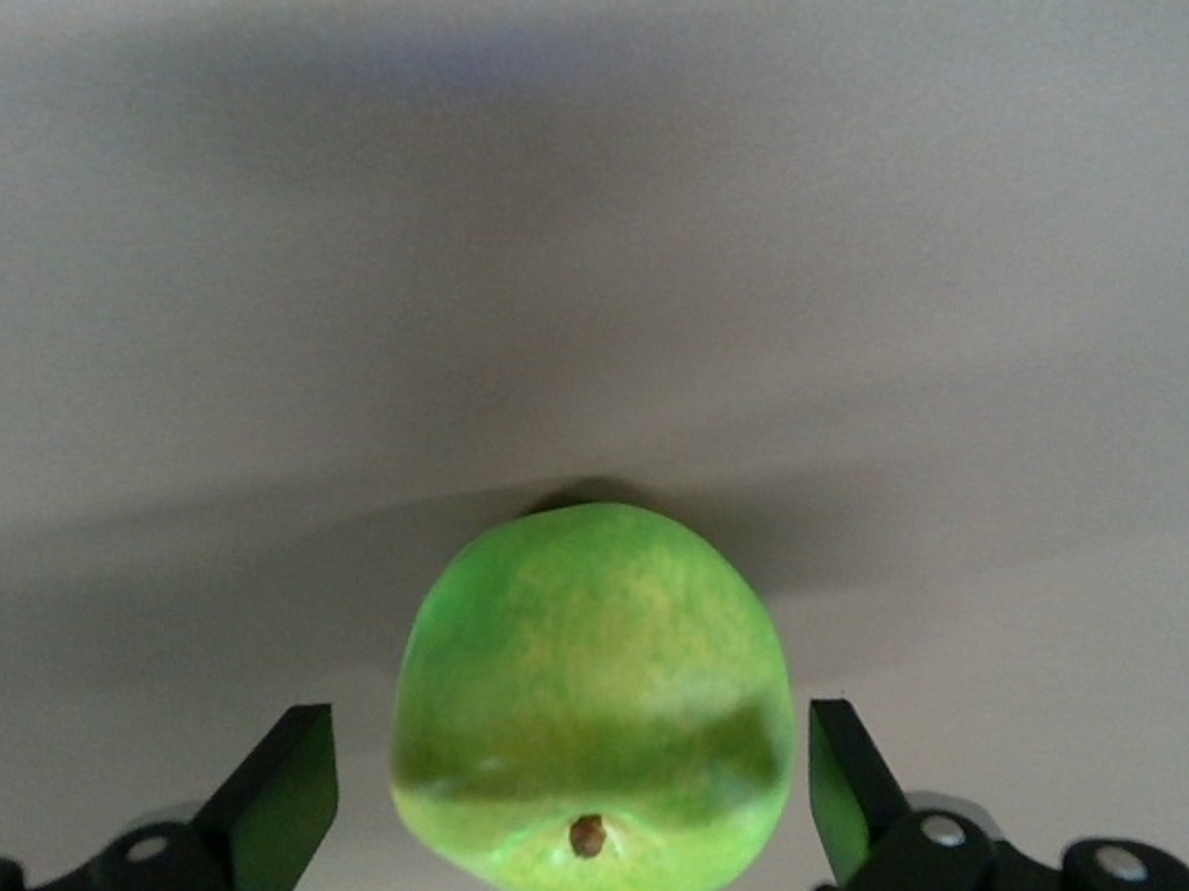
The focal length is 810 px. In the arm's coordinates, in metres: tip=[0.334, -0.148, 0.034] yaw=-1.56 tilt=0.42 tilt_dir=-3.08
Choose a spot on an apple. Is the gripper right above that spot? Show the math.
Apple: at (594, 731)
Spot straight below the gripper: (572, 717)
Gap right in the picture ≈ 0.005 m
Gap up in the picture ≈ 0.022 m
Picture right, in the arm's axes = (cos(yaw), sin(yaw)) = (cos(-1.56), sin(-1.56)) = (0.011, -1.000)
Picture up, in the arm's axes = (-sin(yaw), cos(yaw)) = (1.000, 0.011)
Move = gap right · picture right + gap up · picture up = 0.005 · (0.011, -1.000) + 0.022 · (1.000, 0.011) = (0.022, -0.005) m
Goal = tip + move = (0.334, -0.148) + (0.022, -0.005) = (0.356, -0.153) m
Distance to move = √(0.022² + (-0.005)²) = 0.023 m
Lined up (within 0.02 m)? 0.023 ≥ 0.02, so no
